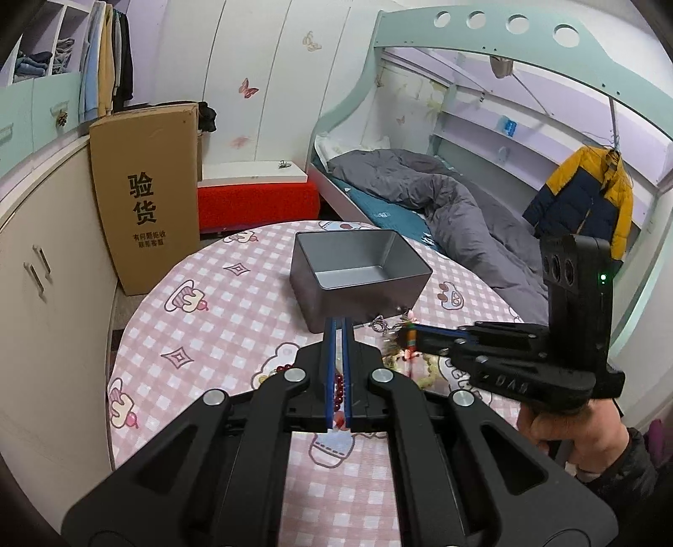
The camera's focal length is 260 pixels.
i need the depth for the surface at (271,86)
No need to be exact. Say it as you would aloud.

one hundred thirty-one centimetres

i need the depth for the surface at (455,61)
No need to be exact. Say it as you would aloud.

one hundred sixty-two centimetres

i need the depth for the surface at (207,230)
No need to be exact. Say it as you would aloud.

one hundred thirty-six centimetres

